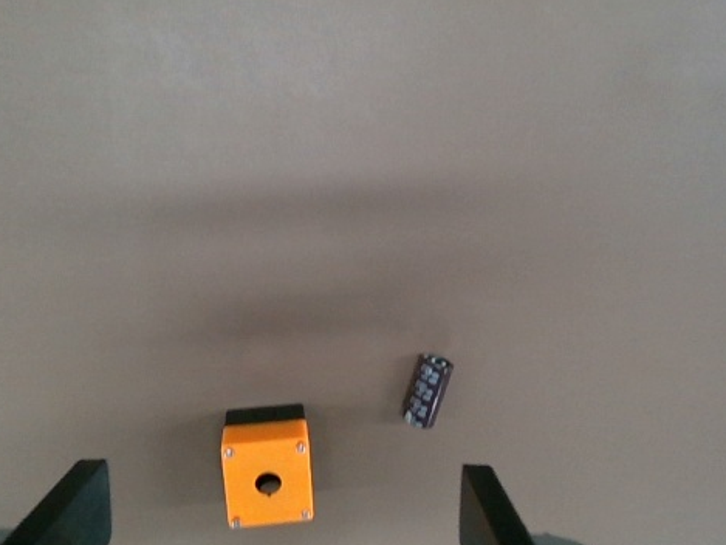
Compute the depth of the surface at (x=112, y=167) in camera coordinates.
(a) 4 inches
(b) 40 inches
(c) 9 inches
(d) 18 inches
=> d
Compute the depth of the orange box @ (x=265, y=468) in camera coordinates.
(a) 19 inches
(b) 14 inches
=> a
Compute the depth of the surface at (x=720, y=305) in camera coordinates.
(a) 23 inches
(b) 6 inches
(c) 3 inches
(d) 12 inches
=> a
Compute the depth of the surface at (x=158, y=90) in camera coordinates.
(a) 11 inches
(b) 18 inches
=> b
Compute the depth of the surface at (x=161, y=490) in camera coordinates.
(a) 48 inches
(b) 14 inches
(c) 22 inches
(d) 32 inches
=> c
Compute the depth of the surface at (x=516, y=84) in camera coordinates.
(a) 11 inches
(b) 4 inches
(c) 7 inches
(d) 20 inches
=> d
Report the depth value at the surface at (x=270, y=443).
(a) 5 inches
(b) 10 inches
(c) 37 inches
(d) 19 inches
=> d
